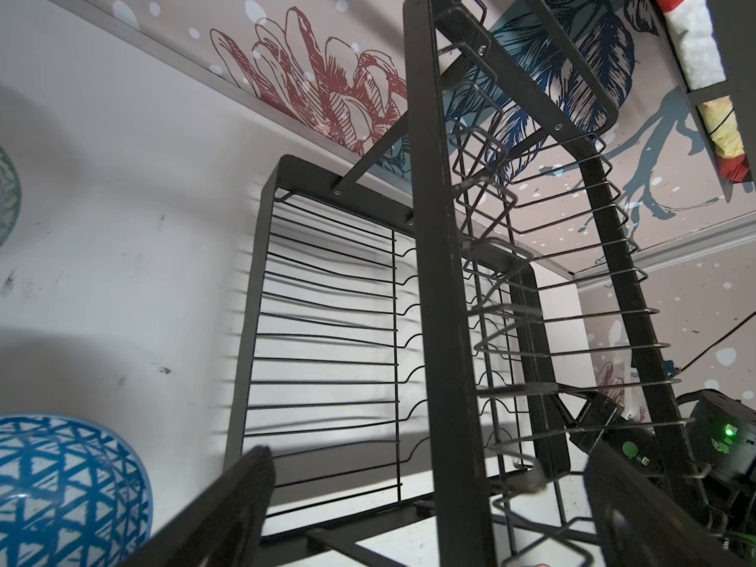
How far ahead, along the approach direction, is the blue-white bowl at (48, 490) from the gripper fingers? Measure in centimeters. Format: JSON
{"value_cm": 5.2}
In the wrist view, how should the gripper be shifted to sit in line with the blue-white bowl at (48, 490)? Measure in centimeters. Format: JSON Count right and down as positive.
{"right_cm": -21.3, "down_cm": 9.5}
